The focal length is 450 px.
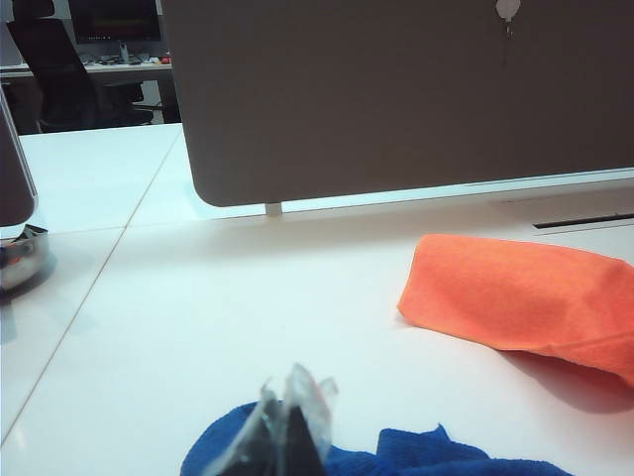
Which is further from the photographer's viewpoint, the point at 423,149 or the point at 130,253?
the point at 423,149

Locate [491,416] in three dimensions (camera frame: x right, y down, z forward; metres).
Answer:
(0.112, 0.119, 0.304)

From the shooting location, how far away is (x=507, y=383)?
1.082 ft

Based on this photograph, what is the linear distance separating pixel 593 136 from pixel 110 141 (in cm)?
100.5

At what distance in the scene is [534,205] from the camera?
0.62 meters

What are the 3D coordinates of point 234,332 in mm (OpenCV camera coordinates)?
(-80, 83, 397)

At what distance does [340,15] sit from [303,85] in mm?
90

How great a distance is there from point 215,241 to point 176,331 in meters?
0.18

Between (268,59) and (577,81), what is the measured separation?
16.42 inches

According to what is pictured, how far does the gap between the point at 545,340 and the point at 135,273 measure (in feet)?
1.34

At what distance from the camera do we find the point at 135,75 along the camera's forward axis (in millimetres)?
3389

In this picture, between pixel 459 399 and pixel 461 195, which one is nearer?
pixel 459 399

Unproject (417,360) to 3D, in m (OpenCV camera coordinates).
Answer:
(0.073, 0.096, 0.355)

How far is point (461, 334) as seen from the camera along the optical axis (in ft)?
1.24

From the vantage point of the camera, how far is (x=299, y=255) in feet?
1.72

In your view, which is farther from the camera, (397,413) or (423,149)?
(423,149)

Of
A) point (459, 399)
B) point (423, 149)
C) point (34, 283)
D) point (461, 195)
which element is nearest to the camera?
point (459, 399)

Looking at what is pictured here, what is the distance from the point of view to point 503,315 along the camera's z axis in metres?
0.35

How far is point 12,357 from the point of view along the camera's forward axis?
377mm

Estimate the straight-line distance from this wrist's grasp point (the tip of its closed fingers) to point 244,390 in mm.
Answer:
255

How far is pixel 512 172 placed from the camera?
2.169 feet

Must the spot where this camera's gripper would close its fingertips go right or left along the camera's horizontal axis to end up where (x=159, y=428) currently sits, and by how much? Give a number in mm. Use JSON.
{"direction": "left", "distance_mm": 102}

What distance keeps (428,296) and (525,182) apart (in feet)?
1.33

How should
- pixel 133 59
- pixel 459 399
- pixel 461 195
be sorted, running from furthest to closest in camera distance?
pixel 133 59, pixel 461 195, pixel 459 399

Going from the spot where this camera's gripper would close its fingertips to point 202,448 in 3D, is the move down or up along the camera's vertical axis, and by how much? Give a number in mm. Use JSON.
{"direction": "down", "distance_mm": 78}

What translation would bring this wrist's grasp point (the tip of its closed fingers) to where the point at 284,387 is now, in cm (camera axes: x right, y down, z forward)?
(-2.1, 7.1, 23.7)

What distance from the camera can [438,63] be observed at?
1.887ft
